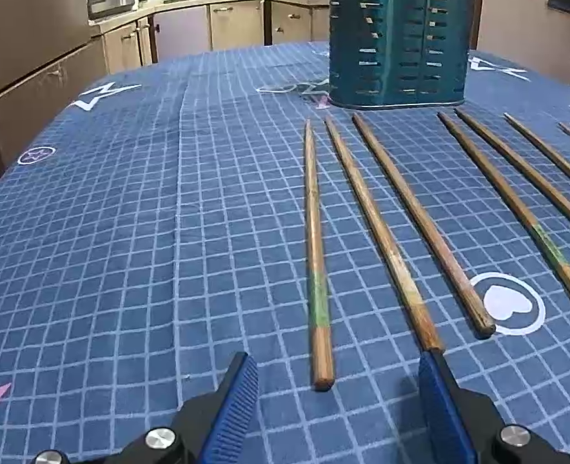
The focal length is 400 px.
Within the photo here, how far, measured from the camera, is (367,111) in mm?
337

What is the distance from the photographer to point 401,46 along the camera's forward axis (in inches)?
12.31

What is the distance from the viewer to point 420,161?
0.822 ft

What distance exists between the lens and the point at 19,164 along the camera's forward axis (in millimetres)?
316

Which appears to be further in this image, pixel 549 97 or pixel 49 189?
pixel 549 97

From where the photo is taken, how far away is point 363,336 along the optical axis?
0.452 ft

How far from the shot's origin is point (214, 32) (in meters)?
2.596

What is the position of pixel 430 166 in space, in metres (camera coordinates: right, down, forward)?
(0.093, -0.044, 0.244)

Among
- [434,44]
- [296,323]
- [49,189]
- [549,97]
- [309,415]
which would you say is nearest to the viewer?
[309,415]

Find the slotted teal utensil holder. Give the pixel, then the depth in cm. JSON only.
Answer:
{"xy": [396, 34], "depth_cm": 30.6}

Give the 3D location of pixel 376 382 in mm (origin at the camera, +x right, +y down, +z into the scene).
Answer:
(30, 49, 121)

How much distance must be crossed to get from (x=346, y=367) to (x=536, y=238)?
126 millimetres

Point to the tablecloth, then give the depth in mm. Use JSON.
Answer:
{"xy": [130, 239], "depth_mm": 198}

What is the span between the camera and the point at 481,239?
7.08 inches

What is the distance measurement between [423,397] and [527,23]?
5.573 feet

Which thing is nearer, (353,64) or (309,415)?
(309,415)

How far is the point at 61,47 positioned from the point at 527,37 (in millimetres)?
1616

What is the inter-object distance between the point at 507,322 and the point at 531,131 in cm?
25.6

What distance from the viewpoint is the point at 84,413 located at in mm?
116
